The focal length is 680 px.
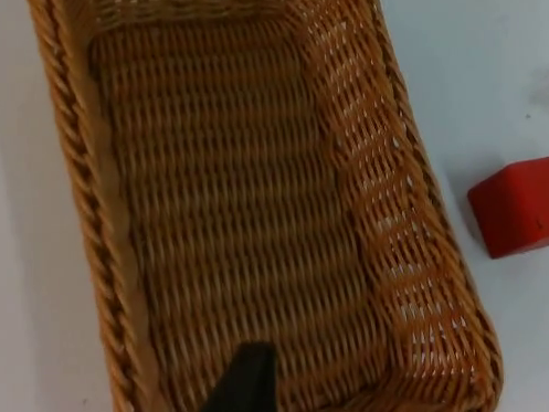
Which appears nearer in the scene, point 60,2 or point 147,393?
point 147,393

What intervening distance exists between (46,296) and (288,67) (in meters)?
0.190

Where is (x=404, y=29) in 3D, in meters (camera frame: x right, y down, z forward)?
(0.091, -0.123, 0.469)

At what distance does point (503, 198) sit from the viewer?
1.332 ft

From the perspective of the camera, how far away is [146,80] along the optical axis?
378mm

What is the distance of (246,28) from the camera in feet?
1.343

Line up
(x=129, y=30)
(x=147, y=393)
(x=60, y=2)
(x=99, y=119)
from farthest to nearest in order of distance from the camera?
(x=129, y=30), (x=99, y=119), (x=60, y=2), (x=147, y=393)

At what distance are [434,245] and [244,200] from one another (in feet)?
0.342

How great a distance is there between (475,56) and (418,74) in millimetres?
54

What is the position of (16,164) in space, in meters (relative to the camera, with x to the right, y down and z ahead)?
(-0.132, -0.021, 0.352)

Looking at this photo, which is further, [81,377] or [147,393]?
[81,377]

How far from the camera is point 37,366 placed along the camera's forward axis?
0.322 m

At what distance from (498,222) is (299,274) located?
13.7cm

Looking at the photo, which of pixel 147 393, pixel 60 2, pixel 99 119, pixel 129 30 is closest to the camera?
pixel 147 393

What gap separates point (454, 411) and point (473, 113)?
0.730 feet

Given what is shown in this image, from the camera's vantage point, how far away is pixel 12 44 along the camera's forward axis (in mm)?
374

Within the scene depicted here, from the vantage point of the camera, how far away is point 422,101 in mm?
452

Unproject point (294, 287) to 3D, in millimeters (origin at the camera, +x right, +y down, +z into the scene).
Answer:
(11, 43, 360)

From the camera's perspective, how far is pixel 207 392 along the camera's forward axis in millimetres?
329

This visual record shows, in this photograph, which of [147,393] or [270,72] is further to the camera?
[270,72]

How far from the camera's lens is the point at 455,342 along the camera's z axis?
0.338m

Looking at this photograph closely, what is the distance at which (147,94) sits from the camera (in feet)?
1.232

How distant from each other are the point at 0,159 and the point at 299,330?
17.6cm
